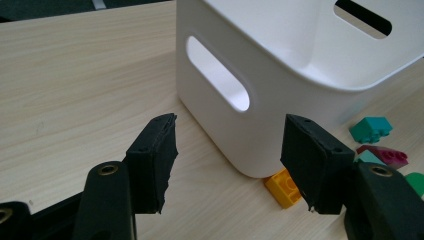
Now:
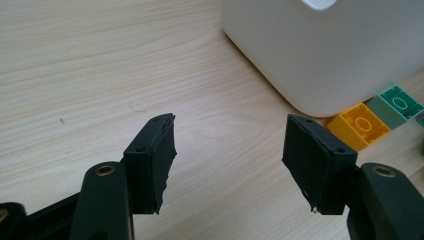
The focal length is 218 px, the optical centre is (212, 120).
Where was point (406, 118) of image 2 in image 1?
hidden
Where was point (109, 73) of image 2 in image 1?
[76, 148]
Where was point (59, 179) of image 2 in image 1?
out of view
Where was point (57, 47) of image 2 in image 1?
[26, 125]
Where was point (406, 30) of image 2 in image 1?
hidden
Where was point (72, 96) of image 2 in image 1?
[41, 176]
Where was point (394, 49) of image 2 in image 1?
hidden
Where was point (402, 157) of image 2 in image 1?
hidden
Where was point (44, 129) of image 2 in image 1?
hidden
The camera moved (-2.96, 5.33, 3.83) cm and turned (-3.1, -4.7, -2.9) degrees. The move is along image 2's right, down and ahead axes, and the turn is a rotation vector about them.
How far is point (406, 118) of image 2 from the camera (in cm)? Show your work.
Same point in image 1: hidden, so can't triangulate
Depth by eye ≈ 18.8 cm
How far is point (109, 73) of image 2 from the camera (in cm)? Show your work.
Same point in image 1: (76, 148)
Lens distortion: small
Corrected for the turn = (76, 148) rotated by (3.1, 4.7, 2.9) degrees = (99, 129)
Disparity in y = 129 - 73 = 56 px
Pixels from centre = 129 - 120 = 9 px
Depth = (focal length × move down - pixels from centre × move ahead) / disparity = (218 × 5.33 - 9 × 3.83) / 56 = (1161.94 - 34.47) / 56 = 1127.47 / 56 = 20.1 cm
